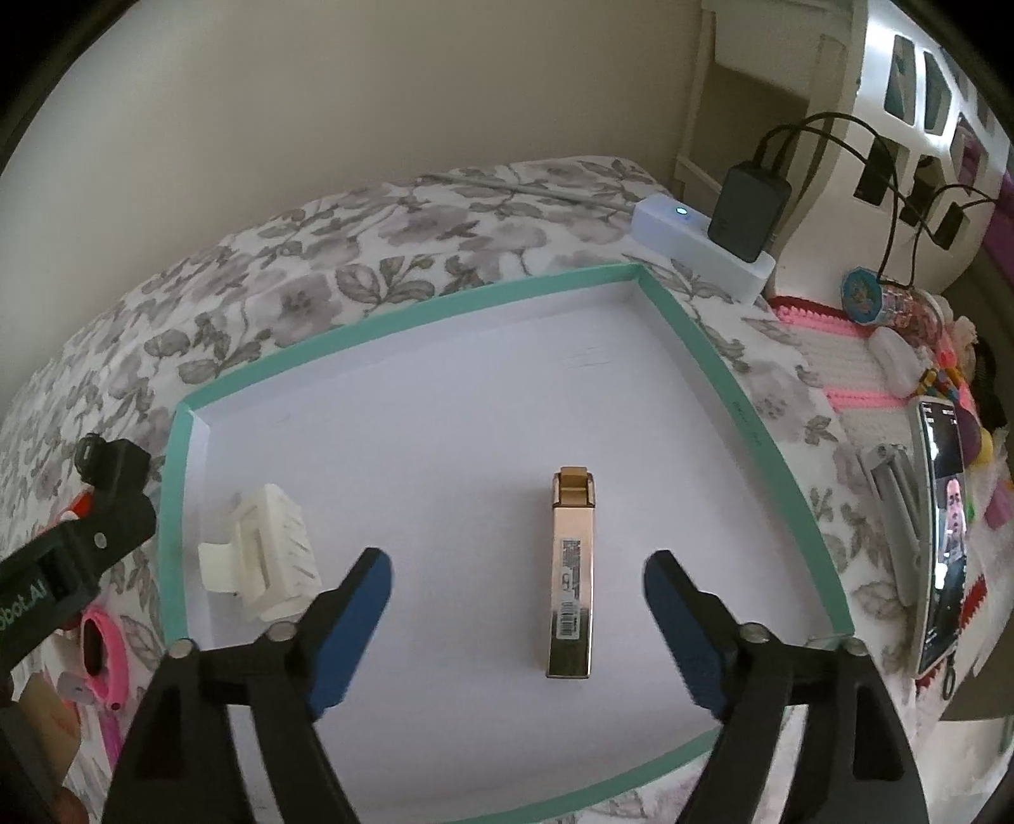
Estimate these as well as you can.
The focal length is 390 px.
Operator: From the camera's viewpoint, on which side of the black adapter is the gold lighter located: left or right?
Robot: left
Operator: Ranking the objects by how close they appear to the image's bottom edge, closest first, does the black adapter rank above the gold lighter?
Robot: no
Operator: To centre the white charger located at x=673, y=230 by trimming the frame, which side should I trim, left or right?
Robot: left
Operator: The arm must reach the gold lighter, starting from the black adapter; which direction across the image is that, left or right?
Robot: left
Operator: Suppose the white charger were placed in the gold lighter's spot. Would it appear larger in the camera image than it does now?
Robot: yes
Operator: With y measured upward from the image's bottom edge, which of the gold lighter or the black adapter comes first when sorting by y ascending?
Robot: the gold lighter
